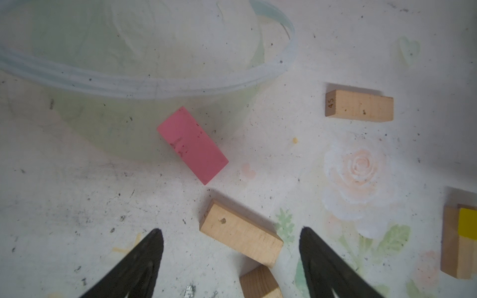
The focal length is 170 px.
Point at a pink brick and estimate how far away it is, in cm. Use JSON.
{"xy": [191, 145], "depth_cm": 14.1}
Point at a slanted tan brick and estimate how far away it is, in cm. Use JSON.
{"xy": [240, 239], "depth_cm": 14.6}
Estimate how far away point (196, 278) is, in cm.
15.2
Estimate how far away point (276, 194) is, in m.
0.170
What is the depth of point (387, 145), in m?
0.199
